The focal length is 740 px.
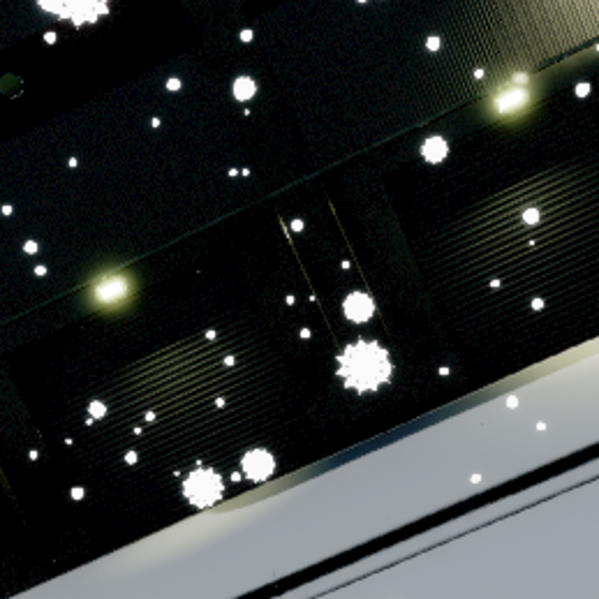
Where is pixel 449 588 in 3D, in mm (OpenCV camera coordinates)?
(1500, 2910, 7092)

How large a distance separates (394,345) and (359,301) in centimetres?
1033

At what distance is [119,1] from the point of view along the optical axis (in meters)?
14.2

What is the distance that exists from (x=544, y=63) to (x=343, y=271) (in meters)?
5.06

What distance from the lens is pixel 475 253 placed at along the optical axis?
14.4m

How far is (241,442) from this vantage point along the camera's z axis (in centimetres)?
1451

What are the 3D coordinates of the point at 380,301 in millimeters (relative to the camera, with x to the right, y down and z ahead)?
(1528, 140, 14116)

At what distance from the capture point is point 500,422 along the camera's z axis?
11135 millimetres

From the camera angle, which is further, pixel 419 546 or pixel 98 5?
pixel 419 546

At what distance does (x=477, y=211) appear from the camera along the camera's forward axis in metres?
14.4

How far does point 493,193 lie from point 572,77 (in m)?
2.37

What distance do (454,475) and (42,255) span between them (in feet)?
29.2

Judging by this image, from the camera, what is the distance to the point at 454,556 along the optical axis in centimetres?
778

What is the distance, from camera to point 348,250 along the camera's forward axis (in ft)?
45.6

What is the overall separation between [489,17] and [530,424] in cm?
771

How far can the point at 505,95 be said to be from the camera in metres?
13.9

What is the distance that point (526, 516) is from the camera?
7.99m

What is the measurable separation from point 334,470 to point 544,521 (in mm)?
5412

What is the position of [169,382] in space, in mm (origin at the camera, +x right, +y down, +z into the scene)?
(-2568, 1734, 14527)
